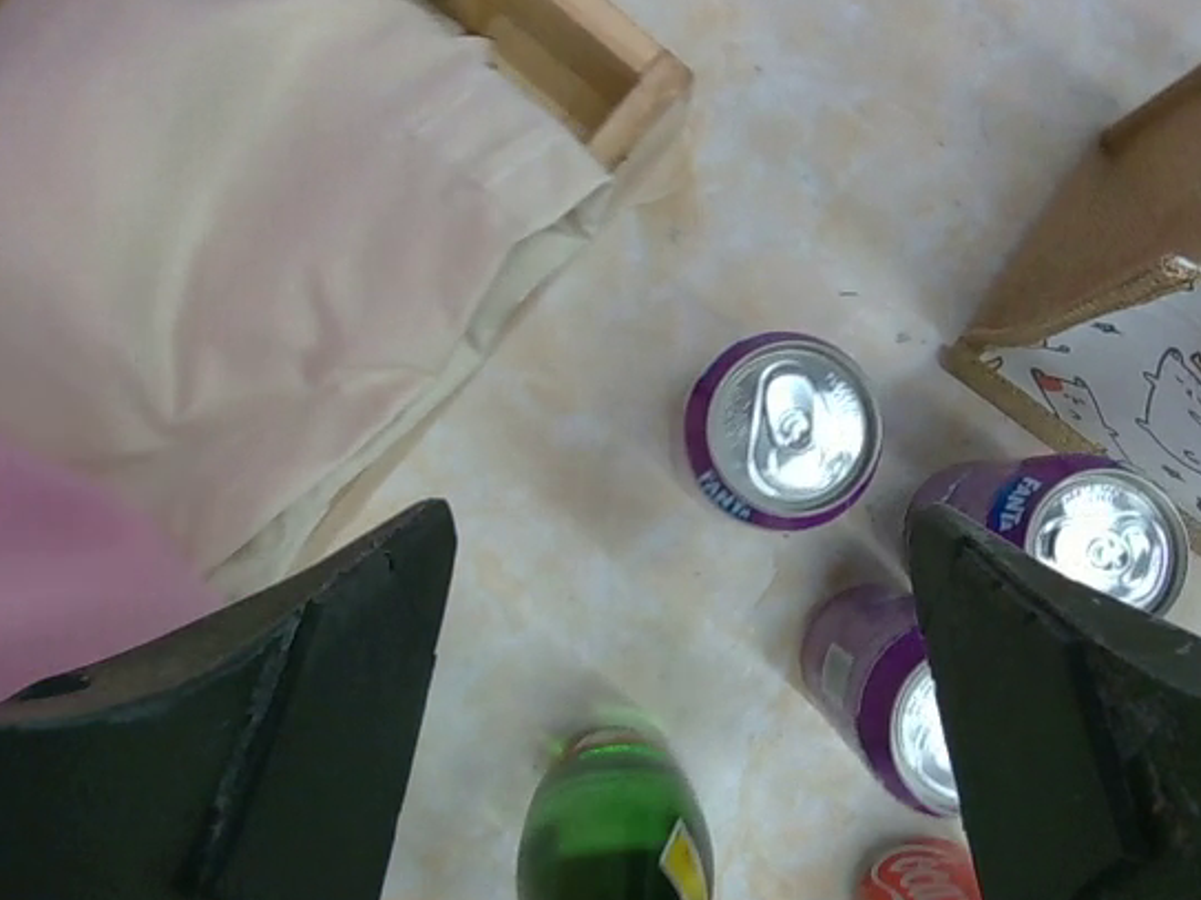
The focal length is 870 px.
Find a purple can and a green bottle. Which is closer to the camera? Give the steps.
Purple can: at (865, 664), depth ≈ 28.5 cm
Green bottle: at (613, 852), depth ≈ 25.8 cm
Compare the depths: 25.8 < 28.5
Closer to the camera: green bottle
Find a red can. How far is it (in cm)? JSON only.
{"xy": [918, 892], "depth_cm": 32.8}
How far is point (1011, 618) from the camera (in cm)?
10.3
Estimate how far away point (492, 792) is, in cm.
36.3
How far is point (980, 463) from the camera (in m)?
0.350
